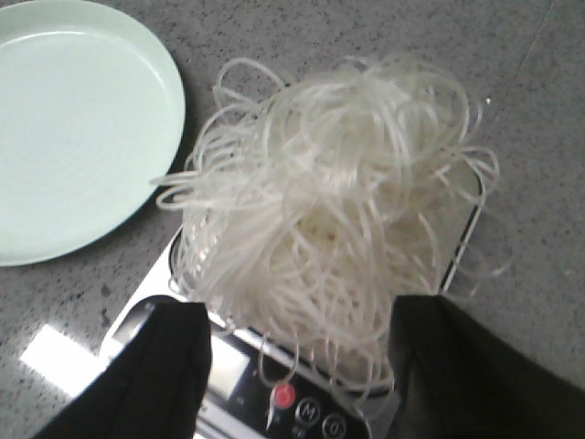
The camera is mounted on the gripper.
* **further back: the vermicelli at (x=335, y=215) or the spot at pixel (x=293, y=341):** The spot at pixel (x=293, y=341)
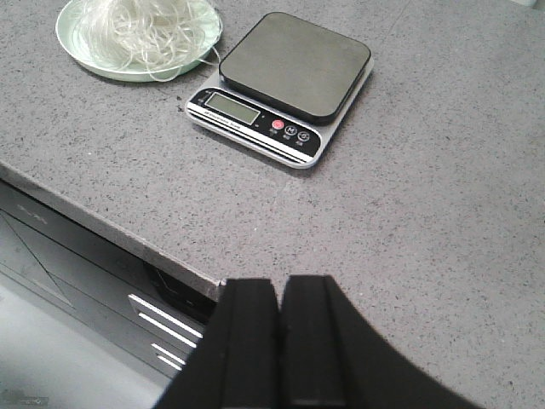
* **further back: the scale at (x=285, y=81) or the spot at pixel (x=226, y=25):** The spot at pixel (x=226, y=25)
